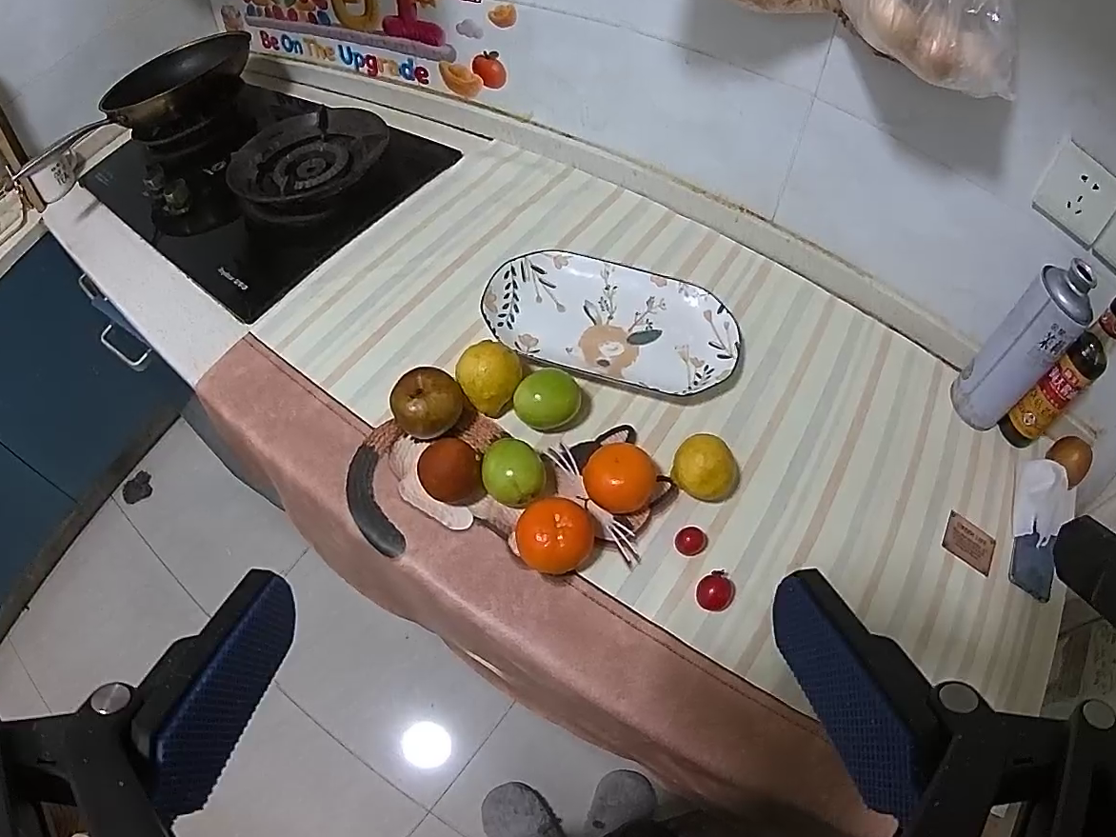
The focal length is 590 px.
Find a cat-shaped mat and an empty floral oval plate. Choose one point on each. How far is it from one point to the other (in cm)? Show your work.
Cat-shaped mat: pixel (453, 517), depth: about 50.9 cm
Empty floral oval plate: pixel (681, 308), depth: about 62.8 cm
Offset in the image plane: about 31.2 cm
Depth offset = 62.8 - 50.9 = 11.9 cm
Total distance = sqrt(offset in the image plane^2 + depth offset^2) = sqrt(31.2^2 + 11.9^2) = 33.4 cm
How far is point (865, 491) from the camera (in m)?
0.519
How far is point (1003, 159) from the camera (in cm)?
40.6
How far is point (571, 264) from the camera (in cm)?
65.0
